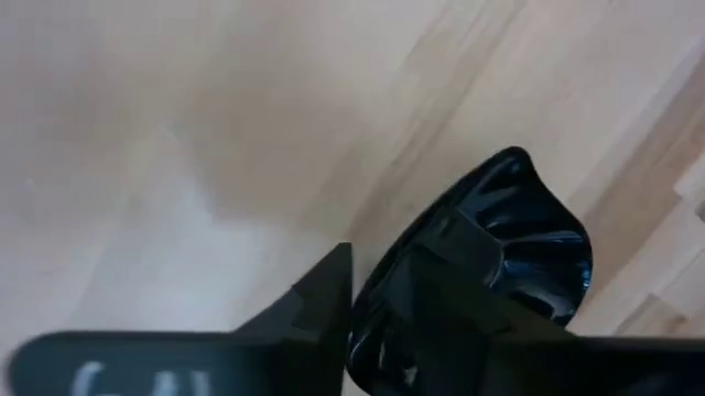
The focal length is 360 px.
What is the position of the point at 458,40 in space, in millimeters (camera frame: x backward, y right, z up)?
(-104, 30, 47)

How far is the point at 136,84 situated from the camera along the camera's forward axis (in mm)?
89

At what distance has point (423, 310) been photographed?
0.291ft

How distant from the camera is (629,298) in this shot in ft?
0.55

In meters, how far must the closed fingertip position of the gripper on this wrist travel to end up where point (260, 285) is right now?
0.04

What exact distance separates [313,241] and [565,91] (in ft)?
0.32

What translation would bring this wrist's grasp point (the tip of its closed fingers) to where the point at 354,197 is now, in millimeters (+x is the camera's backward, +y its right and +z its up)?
(-5, -10, 20)

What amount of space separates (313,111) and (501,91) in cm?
6.0

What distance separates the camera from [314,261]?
0.12 m

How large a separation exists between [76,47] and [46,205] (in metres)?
0.04

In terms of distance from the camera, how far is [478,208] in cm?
9.8

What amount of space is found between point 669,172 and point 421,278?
0.13 meters

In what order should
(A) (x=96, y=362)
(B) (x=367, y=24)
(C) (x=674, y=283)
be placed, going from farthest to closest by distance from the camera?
1. (C) (x=674, y=283)
2. (B) (x=367, y=24)
3. (A) (x=96, y=362)

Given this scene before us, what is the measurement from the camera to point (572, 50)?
11.3 centimetres

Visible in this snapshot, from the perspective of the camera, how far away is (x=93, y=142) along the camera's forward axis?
0.299ft

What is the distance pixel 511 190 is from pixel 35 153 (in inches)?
4.89

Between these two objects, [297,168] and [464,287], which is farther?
[297,168]

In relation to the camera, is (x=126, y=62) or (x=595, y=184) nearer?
(x=126, y=62)

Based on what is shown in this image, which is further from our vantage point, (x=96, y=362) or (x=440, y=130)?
(x=440, y=130)

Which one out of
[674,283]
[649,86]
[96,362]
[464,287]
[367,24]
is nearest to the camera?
[96,362]

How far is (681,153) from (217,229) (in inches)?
6.97

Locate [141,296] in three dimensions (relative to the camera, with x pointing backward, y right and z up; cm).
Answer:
(-11.0, -6.6, -3.0)

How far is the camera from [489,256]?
10.0 centimetres

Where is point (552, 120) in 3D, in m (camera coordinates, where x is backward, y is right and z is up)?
(-0.121, 0.068, 0.028)

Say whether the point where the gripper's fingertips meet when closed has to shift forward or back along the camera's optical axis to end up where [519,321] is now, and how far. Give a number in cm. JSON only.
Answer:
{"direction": "back", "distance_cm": 4.7}

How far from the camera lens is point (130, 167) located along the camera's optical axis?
0.10 m

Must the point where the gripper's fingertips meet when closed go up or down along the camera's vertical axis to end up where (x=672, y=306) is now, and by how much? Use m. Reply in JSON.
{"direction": "down", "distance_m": 0.034}
